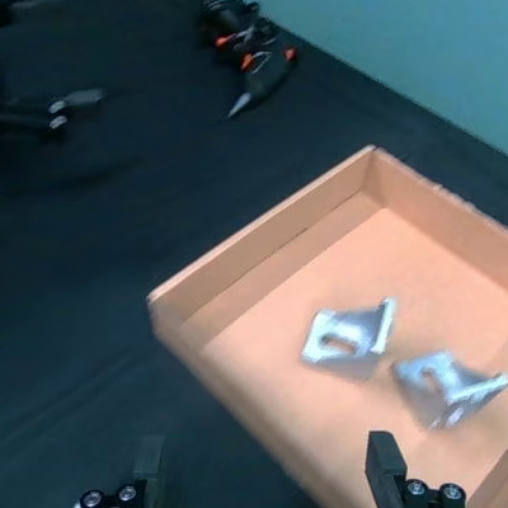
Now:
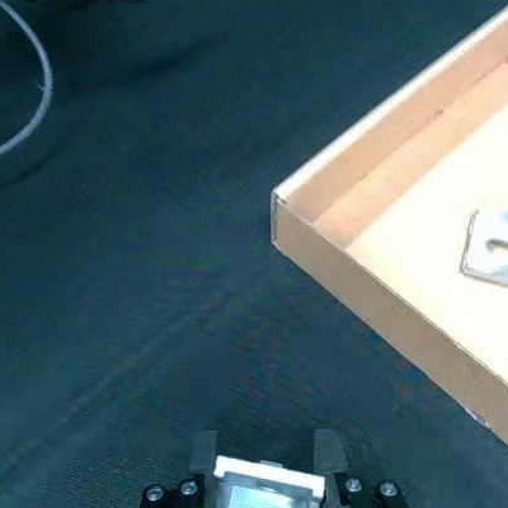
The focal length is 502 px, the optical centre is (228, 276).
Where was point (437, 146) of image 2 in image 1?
[297, 258]
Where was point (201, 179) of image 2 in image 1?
[106, 277]
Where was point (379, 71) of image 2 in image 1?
[261, 194]
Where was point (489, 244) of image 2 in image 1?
[323, 339]
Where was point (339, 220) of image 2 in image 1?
[212, 315]
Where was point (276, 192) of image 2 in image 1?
[149, 296]
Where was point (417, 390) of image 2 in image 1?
[254, 454]
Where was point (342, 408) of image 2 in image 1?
[193, 467]
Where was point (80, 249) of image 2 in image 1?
[0, 330]
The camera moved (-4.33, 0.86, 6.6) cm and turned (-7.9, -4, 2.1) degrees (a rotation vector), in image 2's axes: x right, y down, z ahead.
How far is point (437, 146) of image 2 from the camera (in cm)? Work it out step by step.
Match in image 1: (297, 258)
Lens distortion: small
With the camera's turn undone = (297, 258) rotated by (7.9, 4, -2.1) degrees = (332, 184)
Disparity in x = 332 - 437 = -105 px
Pixels from centre = 332 - 228 = 104 px
Depth = (focal length × move right - pixels from centre × move ahead) / disparity = (502 × (-4.33) - 104 × 6.6) / (-105) = (-2173.66 - 686.4) / (-105) = -2860.06 / (-105) = 27.2 cm
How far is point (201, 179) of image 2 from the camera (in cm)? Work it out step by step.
Match in image 1: (106, 277)
Lens distortion: small
With the camera's turn undone = (106, 277) rotated by (7.9, 4, -2.1) degrees = (141, 212)
Disparity in x = 141 - 201 = -60 px
Pixels from centre = 141 - 228 = -87 px
Depth = (focal length × move right - pixels from centre × move ahead) / disparity = (502 × (-4.33) - (-87) × 6.6) / (-60) = (-2173.66 - (-574.2)) / (-60) = -1599.46 / (-60) = 26.7 cm
